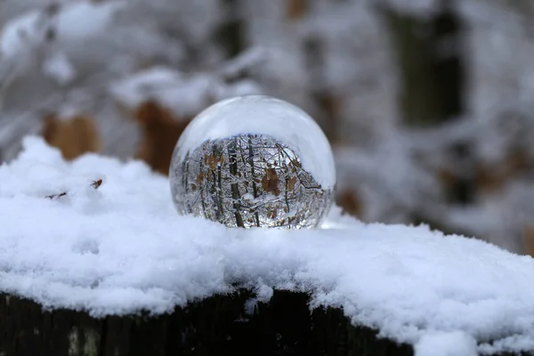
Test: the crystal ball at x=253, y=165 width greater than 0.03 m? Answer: Yes
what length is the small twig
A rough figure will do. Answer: 0.03 m
